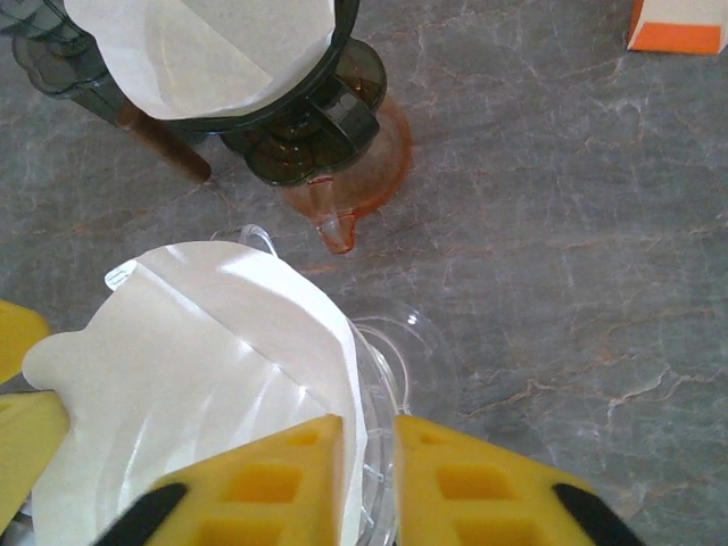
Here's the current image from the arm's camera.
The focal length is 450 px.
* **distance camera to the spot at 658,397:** 26.2 centimetres
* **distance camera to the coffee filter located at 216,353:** 14.7 centimetres
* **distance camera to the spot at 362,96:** 22.6 centimetres
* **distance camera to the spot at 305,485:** 6.4 centimetres
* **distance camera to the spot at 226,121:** 16.4 centimetres
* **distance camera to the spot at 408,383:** 29.8 centimetres
